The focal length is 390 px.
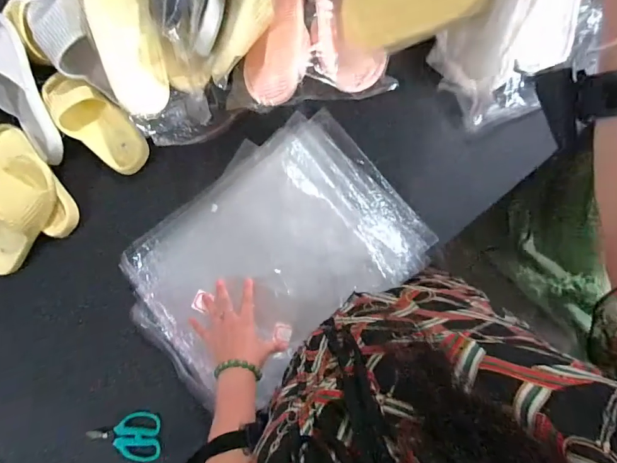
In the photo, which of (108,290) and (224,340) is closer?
(224,340)

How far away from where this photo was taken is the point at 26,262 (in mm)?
740

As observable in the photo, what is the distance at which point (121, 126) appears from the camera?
2.299ft

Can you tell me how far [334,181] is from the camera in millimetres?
650

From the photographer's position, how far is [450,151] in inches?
26.21

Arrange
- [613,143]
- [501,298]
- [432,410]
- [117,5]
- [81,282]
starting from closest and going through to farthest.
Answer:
[432,410]
[613,143]
[117,5]
[81,282]
[501,298]

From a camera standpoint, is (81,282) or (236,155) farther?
(81,282)

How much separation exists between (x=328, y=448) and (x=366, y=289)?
38.1 centimetres

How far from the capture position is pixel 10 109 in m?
0.718

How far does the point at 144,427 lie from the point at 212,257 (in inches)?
13.03

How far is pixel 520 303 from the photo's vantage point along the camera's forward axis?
0.999 metres

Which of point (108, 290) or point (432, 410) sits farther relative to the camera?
point (108, 290)

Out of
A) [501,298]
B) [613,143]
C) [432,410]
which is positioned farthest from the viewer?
[501,298]

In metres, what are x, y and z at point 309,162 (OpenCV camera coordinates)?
(0.001, -0.116, 0.651)

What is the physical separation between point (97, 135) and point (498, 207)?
3.103 feet

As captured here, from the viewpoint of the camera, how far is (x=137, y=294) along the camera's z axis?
68.2cm

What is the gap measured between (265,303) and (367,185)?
26.7cm

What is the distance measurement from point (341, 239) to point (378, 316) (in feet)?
0.876

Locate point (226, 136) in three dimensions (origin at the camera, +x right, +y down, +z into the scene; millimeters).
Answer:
(-146, -169, 684)

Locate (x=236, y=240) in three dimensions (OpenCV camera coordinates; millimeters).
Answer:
(-129, 15, 679)

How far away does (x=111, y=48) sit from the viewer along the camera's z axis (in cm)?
58.8

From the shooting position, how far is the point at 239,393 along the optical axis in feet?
1.662

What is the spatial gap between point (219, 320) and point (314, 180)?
280mm
